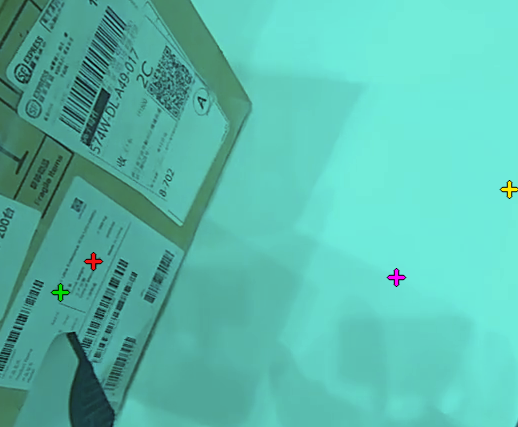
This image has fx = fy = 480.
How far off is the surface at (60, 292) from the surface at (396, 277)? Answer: 16.9cm
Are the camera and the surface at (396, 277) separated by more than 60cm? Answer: nope
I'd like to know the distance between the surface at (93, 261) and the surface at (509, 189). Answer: 22.2cm
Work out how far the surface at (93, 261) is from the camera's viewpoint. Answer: 25.4cm
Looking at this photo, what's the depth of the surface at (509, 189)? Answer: 25.4cm
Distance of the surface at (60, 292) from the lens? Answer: 24.2cm
